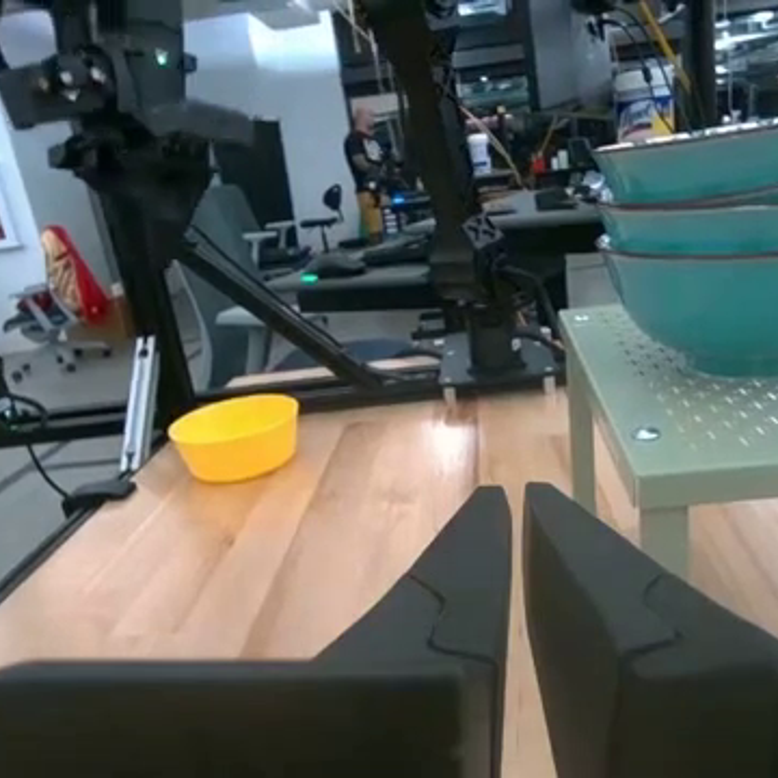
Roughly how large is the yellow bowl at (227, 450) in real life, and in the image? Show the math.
True span ≈ 10.5 cm
Edge pixels: (179, 450), (298, 429)
Span in the image = √((298 - 179)² + (450 - 429)²) = 121 px
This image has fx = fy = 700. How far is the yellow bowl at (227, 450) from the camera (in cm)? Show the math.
Distance = focal length × true span / span in the image = 700 × 10.5 / 121 = 60.7 cm
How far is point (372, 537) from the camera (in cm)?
50.6
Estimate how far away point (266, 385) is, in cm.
84.0
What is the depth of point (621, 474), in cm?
23.0
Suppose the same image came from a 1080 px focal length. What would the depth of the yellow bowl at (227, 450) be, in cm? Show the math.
Distance = focal length × true span / span in the image = 1080 × 10.5 / 121 = 93.7 cm
